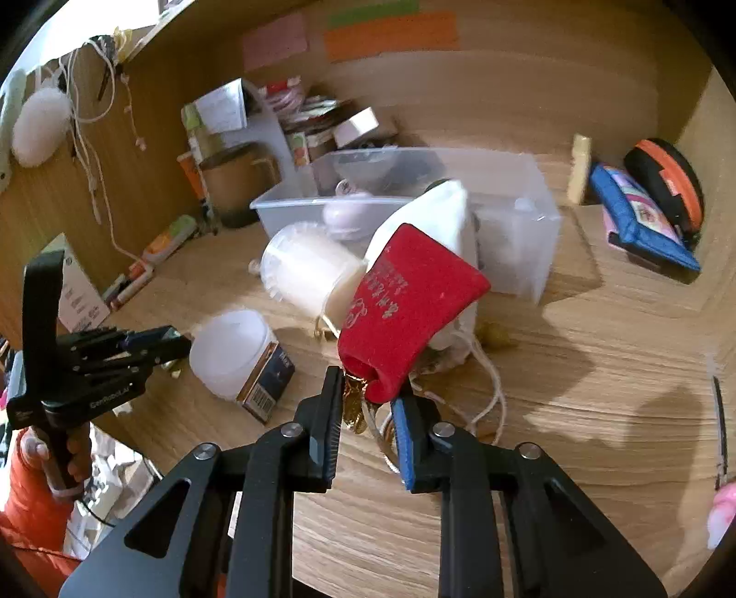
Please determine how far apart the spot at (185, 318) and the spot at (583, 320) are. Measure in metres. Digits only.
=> 0.356
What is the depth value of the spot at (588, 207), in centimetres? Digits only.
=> 28.6
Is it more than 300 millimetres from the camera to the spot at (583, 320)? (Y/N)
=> N
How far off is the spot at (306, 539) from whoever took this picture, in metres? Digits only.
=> 0.104
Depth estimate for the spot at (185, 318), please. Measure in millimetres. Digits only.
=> 248
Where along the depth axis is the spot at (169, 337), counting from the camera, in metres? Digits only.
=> 0.191
